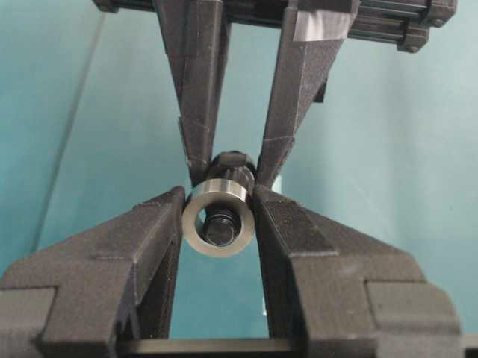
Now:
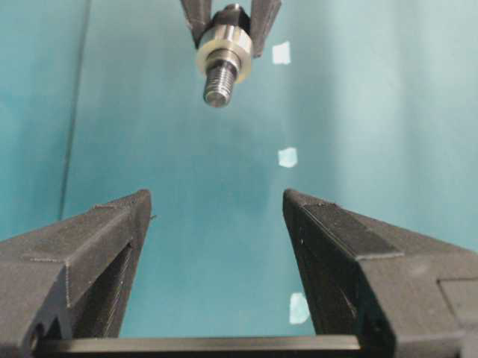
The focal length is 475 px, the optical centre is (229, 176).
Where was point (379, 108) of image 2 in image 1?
hidden
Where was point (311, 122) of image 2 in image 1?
hidden
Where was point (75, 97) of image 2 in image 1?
[46, 206]
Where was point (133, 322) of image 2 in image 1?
out of view
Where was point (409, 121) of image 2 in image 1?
hidden
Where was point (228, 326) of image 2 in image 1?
out of view
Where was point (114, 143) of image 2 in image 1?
hidden
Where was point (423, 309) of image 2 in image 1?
on the gripper
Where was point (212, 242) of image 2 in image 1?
out of view
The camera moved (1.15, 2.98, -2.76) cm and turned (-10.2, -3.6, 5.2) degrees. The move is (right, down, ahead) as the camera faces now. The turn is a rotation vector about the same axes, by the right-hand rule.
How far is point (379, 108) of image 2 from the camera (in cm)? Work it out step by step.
Match in image 1: hidden, so can't triangulate
Depth ≈ 31.5 cm
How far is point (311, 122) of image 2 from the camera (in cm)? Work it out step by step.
Match in image 1: hidden, so can't triangulate
Depth ≈ 31.4 cm
